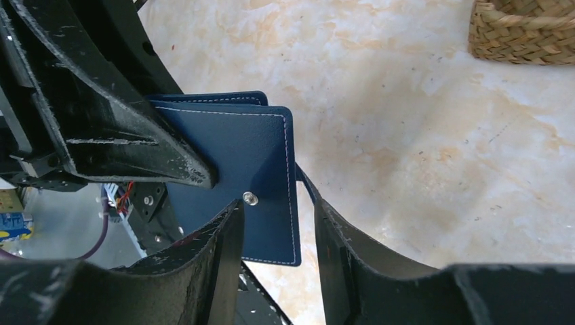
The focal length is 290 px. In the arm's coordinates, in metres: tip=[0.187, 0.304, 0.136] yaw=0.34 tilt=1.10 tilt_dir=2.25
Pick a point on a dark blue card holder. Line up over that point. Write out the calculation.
Dark blue card holder: pixel (238, 130)
Going straight down, the gripper lands at: (284, 204)
Gap right in the picture ≈ -0.008 m
Gap up in the picture ≈ 0.035 m
Picture right, in the arm's axes = (cos(yaw), sin(yaw)) = (cos(0.34), sin(0.34)) = (0.943, 0.333)
Picture up, in the arm's axes = (-sin(yaw), cos(yaw)) = (-0.333, 0.943)
Move = gap right × picture right + gap up × picture up = -0.008 × (0.943, 0.333) + 0.035 × (-0.333, 0.943) = (-0.019, 0.030) m
New position = tip + move = (0.187, 0.304) + (-0.019, 0.030) = (0.168, 0.334) m
Distance to move = √((-0.019)² + 0.030²) = 0.036 m
Already lined up (within 0.02 m)? 0.036 ≥ 0.02, so no
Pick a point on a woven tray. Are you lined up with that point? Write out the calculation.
Woven tray: pixel (521, 30)
Going straight down, the gripper lands at: (284, 204)
Gap right in the picture ≈ 0.111 m
Gap up in the picture ≈ 0.092 m
Picture right, in the arm's axes = (cos(yaw), sin(yaw)) = (cos(0.34), sin(0.34)) = (0.943, 0.333)
Picture up, in the arm's axes = (-sin(yaw), cos(yaw)) = (-0.333, 0.943)
Move = gap right × picture right + gap up × picture up = 0.111 × (0.943, 0.333) + 0.092 × (-0.333, 0.943) = (0.074, 0.124) m
New position = tip + move = (0.187, 0.304) + (0.074, 0.124) = (0.261, 0.428) m
Distance to move = √(0.074² + 0.124²) = 0.144 m
Lined up (within 0.02 m)? 0.144 ≥ 0.02, so no
